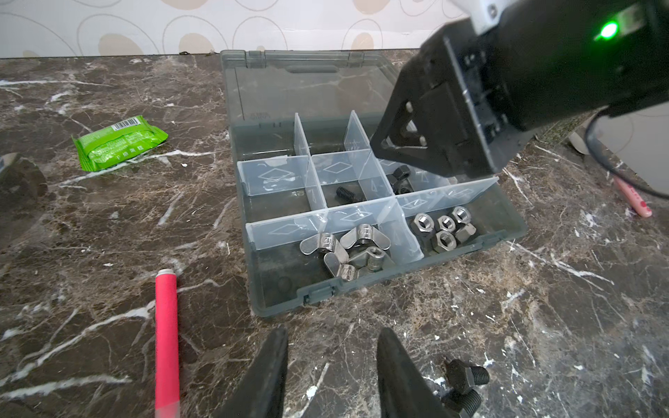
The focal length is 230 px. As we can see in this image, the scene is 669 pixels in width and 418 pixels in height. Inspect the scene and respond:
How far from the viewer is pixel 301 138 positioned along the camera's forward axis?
0.872ft

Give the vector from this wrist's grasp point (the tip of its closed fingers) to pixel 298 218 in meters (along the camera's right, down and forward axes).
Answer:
(-0.030, -0.042, 0.117)

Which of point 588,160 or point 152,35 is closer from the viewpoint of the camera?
point 152,35

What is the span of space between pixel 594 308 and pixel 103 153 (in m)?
0.59

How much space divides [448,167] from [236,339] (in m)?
0.21

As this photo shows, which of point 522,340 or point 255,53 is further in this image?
point 255,53

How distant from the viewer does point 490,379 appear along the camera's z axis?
22.5cm

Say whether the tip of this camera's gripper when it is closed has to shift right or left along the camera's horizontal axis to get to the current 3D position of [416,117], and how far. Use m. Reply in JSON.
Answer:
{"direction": "right", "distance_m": 0.050}

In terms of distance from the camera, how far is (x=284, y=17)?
0.44 meters

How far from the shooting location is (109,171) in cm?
26.4

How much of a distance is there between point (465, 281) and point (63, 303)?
38.8 cm

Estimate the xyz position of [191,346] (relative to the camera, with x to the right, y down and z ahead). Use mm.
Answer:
(-119, 110, 199)

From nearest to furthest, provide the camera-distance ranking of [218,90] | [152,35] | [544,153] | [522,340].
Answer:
[522,340]
[218,90]
[152,35]
[544,153]

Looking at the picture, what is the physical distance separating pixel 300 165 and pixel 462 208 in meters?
0.21

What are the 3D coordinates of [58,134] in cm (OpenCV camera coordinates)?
(-32.1, -8.0, 27.5)

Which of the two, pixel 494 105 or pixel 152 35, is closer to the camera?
pixel 494 105

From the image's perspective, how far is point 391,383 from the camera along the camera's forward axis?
0.07 m

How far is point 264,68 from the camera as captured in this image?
0.40 metres

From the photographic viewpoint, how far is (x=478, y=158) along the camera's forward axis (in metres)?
0.11

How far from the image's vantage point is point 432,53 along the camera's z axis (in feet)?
0.35

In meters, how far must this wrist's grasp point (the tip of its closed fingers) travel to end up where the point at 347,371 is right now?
0.14

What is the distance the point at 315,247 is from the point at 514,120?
183 millimetres

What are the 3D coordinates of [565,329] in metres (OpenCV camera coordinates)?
(0.262, 0.128, 0.264)

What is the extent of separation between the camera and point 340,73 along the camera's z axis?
433 millimetres

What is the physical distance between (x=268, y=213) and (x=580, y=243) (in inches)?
16.94

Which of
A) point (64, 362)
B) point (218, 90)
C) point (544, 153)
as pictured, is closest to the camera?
point (64, 362)

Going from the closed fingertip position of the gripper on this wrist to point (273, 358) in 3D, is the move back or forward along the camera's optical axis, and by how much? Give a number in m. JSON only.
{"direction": "back", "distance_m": 0.019}
